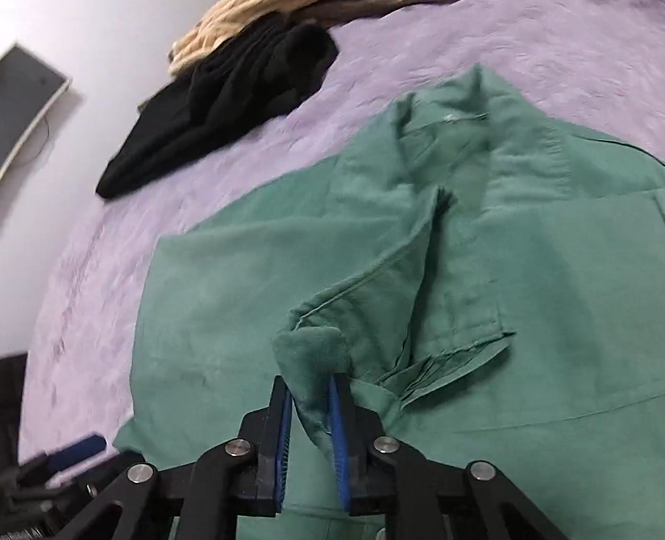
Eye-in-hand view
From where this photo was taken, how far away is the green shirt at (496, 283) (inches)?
6.6 inches or so.
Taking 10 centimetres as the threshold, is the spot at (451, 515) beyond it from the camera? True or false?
False
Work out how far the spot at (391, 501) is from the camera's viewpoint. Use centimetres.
Estimated at 5.9 centimetres.
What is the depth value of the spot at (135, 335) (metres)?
Roughly 0.282 metres.
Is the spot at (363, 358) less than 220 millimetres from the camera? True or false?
True
